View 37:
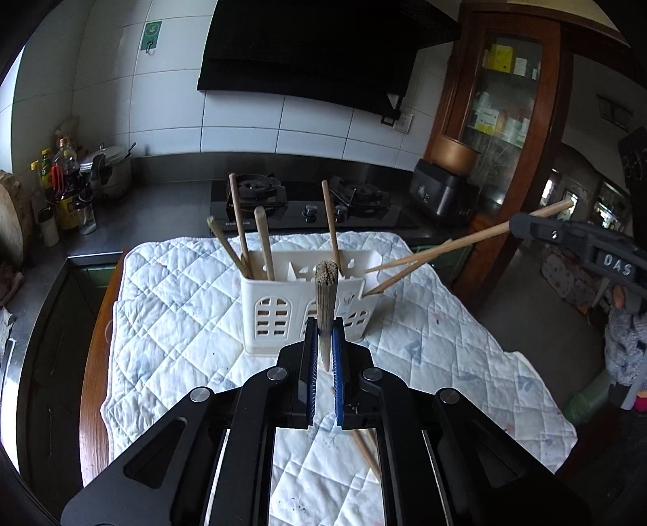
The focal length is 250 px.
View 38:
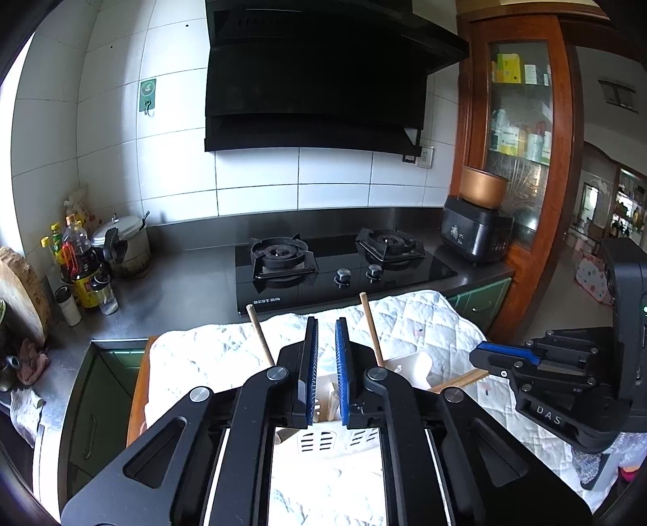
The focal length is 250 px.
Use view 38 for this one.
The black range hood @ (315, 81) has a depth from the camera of 0.726 m.
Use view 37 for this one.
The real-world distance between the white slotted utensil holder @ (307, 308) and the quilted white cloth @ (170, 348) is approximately 0.226 m.
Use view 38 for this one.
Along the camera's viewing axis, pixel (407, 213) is 1.193 m out.
